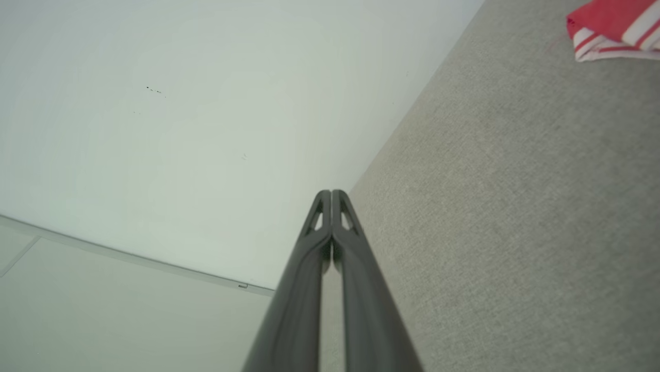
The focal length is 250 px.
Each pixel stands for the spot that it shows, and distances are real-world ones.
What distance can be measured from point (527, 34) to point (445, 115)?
4.12 inches

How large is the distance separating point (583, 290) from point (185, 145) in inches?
31.63

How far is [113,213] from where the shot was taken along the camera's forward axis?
2.864 ft

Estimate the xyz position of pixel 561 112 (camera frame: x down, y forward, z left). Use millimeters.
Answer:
(-50, 171, -163)

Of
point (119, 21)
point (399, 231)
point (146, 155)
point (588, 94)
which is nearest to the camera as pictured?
point (588, 94)

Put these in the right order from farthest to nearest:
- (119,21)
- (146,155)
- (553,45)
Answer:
(146,155)
(119,21)
(553,45)

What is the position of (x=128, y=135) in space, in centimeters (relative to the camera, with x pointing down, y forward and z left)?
(-13.4, 68.9, 56.0)

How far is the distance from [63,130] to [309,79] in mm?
726

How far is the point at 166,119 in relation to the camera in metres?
0.656

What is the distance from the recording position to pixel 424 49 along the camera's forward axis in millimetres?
535

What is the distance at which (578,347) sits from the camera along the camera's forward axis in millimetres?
123

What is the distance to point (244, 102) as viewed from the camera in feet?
2.036

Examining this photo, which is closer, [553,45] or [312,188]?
[553,45]

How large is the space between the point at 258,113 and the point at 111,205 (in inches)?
26.16

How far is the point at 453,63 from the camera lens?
1.091 ft

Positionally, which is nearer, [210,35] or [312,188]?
[210,35]

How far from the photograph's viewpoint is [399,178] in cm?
34.1

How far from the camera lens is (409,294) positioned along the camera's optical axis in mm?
242

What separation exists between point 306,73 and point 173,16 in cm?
30.0

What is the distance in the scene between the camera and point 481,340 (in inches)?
6.61

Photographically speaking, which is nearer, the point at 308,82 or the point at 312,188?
the point at 308,82

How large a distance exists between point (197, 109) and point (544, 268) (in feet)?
2.345

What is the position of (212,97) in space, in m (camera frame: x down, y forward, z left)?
(-0.210, 0.619, 0.288)
